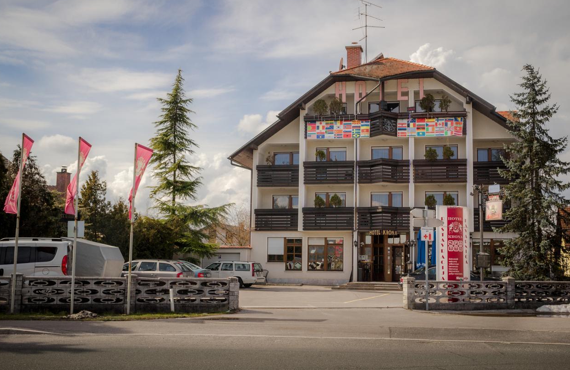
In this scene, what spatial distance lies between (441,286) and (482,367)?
1046 cm

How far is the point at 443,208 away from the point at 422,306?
4.08 m

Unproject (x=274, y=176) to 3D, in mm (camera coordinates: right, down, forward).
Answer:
(-715, -605, 40596)

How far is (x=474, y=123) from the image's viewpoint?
38.6 m

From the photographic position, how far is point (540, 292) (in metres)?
19.6

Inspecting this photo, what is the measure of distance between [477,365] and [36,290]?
12366mm

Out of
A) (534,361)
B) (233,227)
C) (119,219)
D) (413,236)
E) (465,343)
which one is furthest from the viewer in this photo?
(233,227)

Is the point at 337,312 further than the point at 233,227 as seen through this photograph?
No

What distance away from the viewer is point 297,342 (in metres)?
11.1

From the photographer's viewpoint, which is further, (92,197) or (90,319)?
(92,197)

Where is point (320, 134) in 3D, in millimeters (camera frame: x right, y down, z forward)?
(2395, -3444, 39920)

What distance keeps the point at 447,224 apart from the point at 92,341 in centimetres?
1411

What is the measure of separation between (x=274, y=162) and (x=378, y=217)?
881 cm

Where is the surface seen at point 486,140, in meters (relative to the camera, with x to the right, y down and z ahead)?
(13.42, -2.99, 38.82)

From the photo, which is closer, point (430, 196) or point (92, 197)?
point (92, 197)

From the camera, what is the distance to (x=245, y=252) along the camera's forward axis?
40022 millimetres

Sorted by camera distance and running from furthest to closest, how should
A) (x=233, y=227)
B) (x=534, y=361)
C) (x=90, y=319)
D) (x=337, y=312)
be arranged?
(x=233, y=227)
(x=337, y=312)
(x=90, y=319)
(x=534, y=361)

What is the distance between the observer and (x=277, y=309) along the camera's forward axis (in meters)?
18.9

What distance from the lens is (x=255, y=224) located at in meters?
40.5

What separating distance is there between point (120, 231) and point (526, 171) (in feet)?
67.3

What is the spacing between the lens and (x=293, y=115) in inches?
1623

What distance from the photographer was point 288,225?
39944mm

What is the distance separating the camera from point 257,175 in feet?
134
